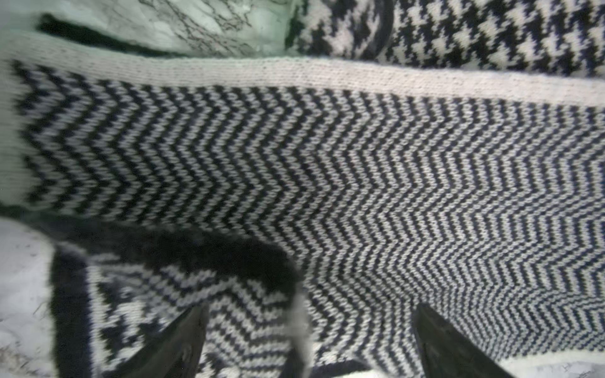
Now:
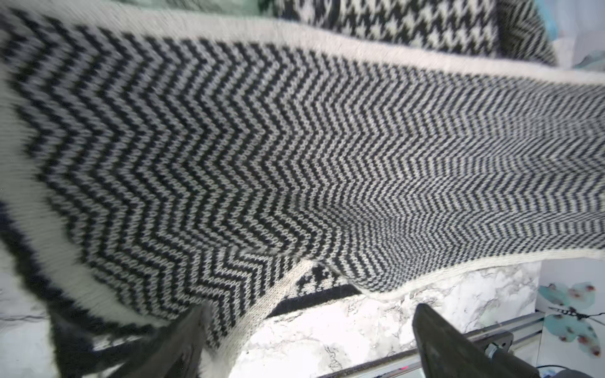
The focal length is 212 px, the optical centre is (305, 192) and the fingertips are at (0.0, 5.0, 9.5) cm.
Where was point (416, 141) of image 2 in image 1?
[485, 194]
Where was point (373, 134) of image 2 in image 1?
[428, 186]
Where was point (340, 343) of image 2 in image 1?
out of view
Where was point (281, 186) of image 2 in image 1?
[298, 248]
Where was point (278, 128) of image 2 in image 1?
[297, 185]
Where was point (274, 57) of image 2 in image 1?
[295, 102]
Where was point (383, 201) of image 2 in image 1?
[435, 266]
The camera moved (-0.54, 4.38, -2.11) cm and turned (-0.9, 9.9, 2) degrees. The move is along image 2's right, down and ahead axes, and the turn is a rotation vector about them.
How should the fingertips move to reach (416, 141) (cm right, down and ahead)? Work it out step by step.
In image 1: (485, 194)
Lens distortion: small
Corrected for the turn = (485, 194) rotated by (0.9, -9.9, -2) degrees = (429, 186)
Shift in y = 186 - 141 = 45 px
Pixels from centre = 186 - 192 = -6 px
Depth = (focal length * move down - pixels from centre * move ahead) / shift = (212 * 4.38 - (-6) * (-2.11)) / 45 = (928.56 - 12.66) / 45 = 915.9 / 45 = 20.4 cm
Right of the camera: about 10.7 cm
Down from the camera: about -4.6 cm
Offset = (right, down, depth) - fingertips = (10.7, -4.6, 20.4) - (0.0, 5.0, 9.5) = (10.7, -9.6, 10.9) cm
Between the fingers? no
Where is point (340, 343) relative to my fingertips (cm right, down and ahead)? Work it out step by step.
In image 1: out of view, so can't triangulate
Depth: about 23.6 cm
Right of the camera: about 3.9 cm
Down from the camera: about 15.8 cm
Offset = (right, down, depth) - fingertips = (3.9, 15.8, 23.6) - (0.0, 5.0, 9.5) = (3.9, 10.8, 14.1) cm
Between the fingers? no
